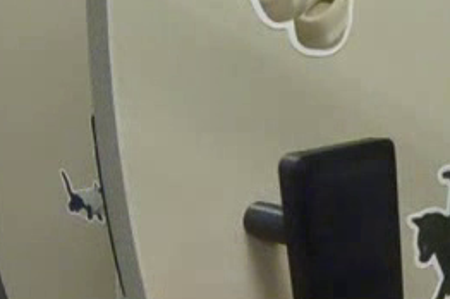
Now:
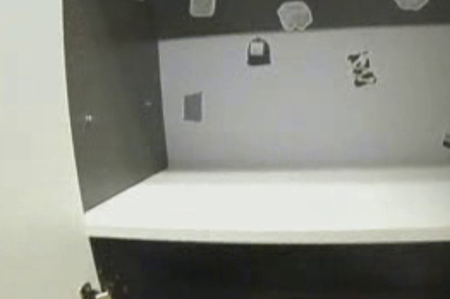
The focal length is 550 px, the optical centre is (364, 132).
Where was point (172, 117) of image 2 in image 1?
hidden
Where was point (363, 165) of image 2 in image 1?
hidden
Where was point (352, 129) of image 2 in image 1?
hidden
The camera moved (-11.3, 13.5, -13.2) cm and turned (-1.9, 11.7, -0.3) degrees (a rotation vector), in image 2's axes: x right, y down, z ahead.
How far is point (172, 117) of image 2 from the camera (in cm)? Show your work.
Match in image 1: hidden, so can't triangulate
Estimated depth ≈ 75.6 cm
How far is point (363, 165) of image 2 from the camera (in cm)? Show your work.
Match in image 1: hidden, so can't triangulate
Estimated depth ≈ 74.2 cm
